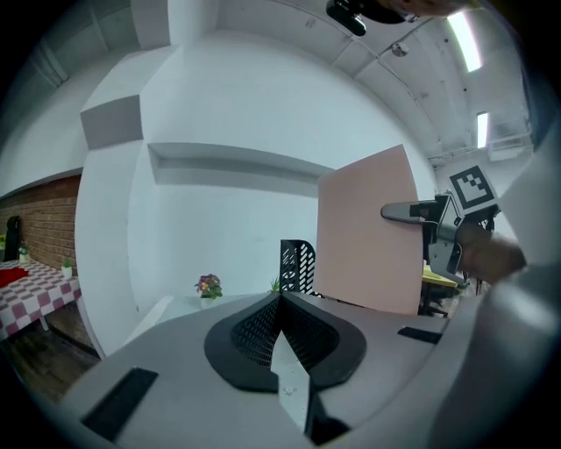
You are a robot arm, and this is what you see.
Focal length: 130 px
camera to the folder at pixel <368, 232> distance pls 23.7 cm
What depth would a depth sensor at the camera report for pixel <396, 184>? 19.5 cm
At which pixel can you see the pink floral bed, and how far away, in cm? pink floral bed not found
